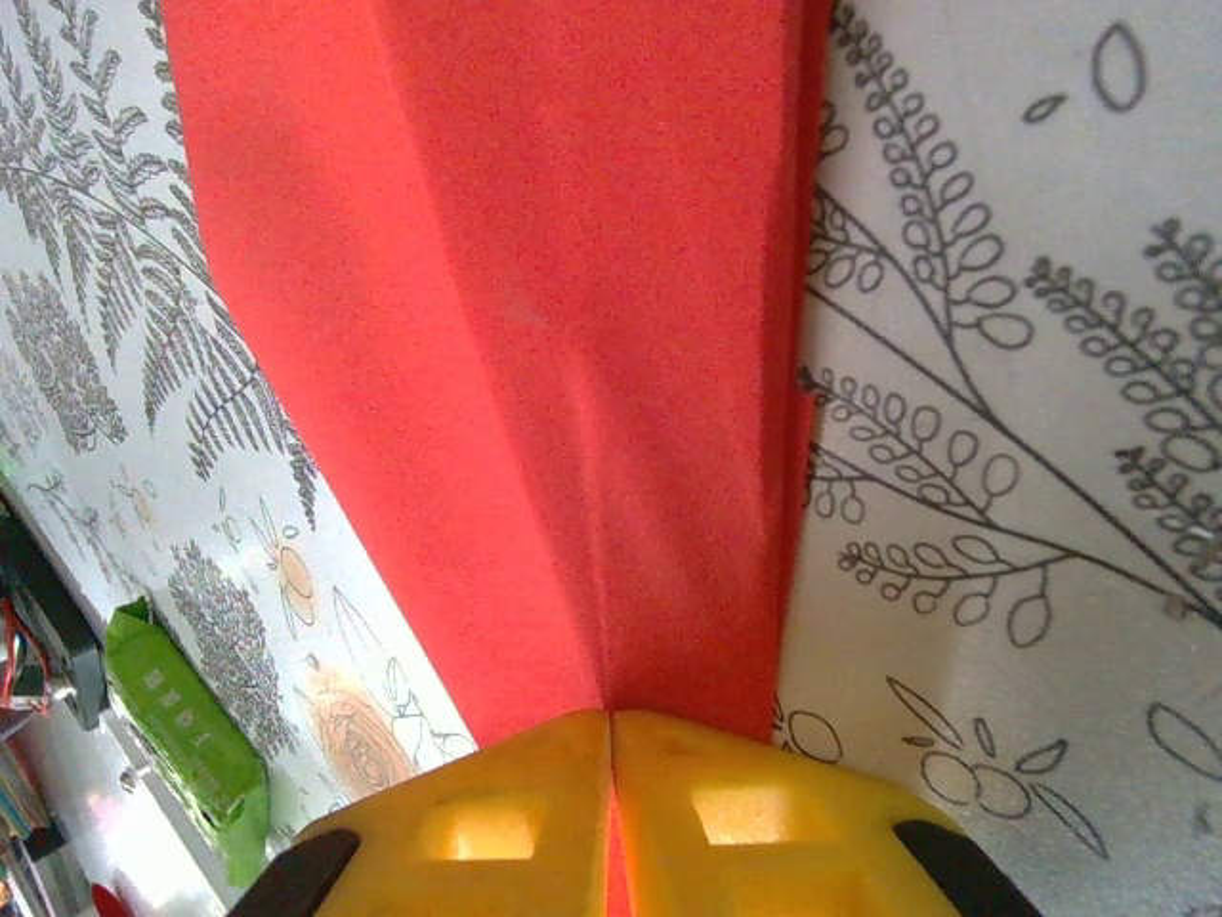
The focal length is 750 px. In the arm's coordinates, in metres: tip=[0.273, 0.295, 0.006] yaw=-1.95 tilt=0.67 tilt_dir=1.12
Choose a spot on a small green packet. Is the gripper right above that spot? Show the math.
Small green packet: at (210, 763)
Going straight down, the gripper lands at: (626, 742)
Gap right in the picture: about -0.134 m
Gap up in the picture: about -0.079 m
Picture right, in the arm's axes = (cos(yaw), sin(yaw)) = (cos(-1.95), sin(-1.95)) = (-0.370, -0.929)
Picture up, in the arm's axes = (-sin(yaw), cos(yaw)) = (0.929, -0.370)
Move = gap right * picture right + gap up * picture up = -0.134 * (-0.370, -0.929) + (-0.079) * (0.929, -0.370) = (-0.024, 0.154) m
Goal = tip + move = (0.273, 0.295) + (-0.024, 0.154) = (0.249, 0.449) m
Length of the move = sqrt((-0.024)^2 + 0.154^2) = 0.156 m
Lined up (within 0.02 m)? 0.156 >= 0.02, so no
